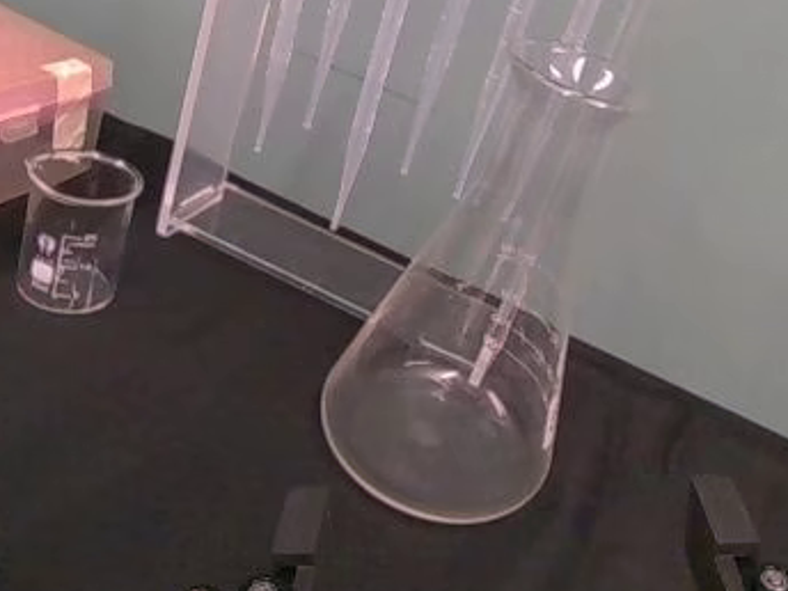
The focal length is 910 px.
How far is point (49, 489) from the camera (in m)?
0.264
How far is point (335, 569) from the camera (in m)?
0.272
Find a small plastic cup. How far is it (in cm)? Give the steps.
Location: (85, 191)
Edges: (73, 311), (86, 152)
Size in pixels = √((86 − 73)² + (311 − 152)²) = 160 px
Real size ≈ 6.0 cm
Depth = focal length × real size ÷ size in pixels = 910 × 6.0 ÷ 160 = 34.1 cm
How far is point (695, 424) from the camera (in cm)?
39.5
